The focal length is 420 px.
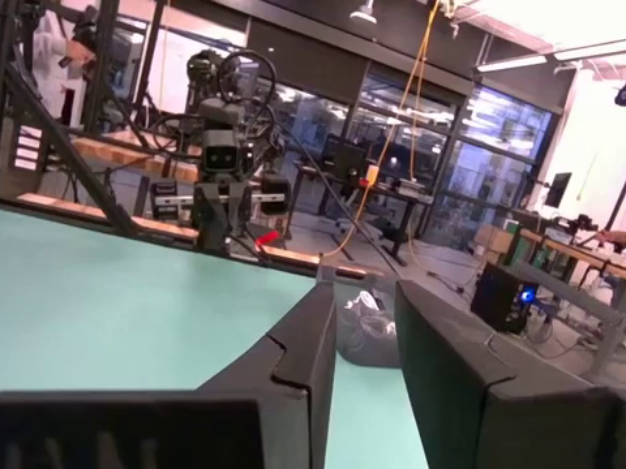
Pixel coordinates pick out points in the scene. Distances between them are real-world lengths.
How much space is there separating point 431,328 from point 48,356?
0.422 metres

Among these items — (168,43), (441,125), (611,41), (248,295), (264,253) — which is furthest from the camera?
(441,125)

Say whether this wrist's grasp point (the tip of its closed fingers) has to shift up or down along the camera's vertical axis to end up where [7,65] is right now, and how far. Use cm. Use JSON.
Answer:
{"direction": "up", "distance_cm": 26.1}

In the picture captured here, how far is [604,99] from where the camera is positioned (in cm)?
422.3

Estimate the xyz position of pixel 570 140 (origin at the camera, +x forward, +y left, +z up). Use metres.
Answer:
(4.480, -2.801, 1.028)

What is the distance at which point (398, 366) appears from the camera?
0.553m

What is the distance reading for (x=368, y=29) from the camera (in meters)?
4.603

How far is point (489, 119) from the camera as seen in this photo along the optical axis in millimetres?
4946

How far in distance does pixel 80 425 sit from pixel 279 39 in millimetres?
5068

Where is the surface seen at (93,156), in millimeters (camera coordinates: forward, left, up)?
(1658, 836, 296)

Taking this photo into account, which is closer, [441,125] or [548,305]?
[548,305]

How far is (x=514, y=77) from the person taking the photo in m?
4.803

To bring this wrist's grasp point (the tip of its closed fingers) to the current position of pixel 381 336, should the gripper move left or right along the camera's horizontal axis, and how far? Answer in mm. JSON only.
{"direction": "right", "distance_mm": 70}

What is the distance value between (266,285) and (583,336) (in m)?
3.382

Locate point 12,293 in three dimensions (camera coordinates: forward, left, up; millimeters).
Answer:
(478, 328, -65)

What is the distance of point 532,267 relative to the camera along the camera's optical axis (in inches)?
143.42

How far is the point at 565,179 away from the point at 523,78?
1.640 metres

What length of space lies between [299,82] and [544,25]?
2479 mm

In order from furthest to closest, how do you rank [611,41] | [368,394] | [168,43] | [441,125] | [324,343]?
1. [441,125]
2. [168,43]
3. [611,41]
4. [368,394]
5. [324,343]

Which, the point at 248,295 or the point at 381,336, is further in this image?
the point at 248,295

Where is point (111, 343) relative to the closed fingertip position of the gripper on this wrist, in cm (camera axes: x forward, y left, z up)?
(33.3, 22.0, -9.3)

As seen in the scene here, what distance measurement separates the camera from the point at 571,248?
10.845 feet

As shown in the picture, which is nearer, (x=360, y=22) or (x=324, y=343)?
(x=324, y=343)

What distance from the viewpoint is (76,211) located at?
0.758m

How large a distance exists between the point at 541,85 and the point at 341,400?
17.870 feet

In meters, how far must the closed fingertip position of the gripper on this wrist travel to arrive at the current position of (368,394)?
0.406

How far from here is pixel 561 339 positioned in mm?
3454
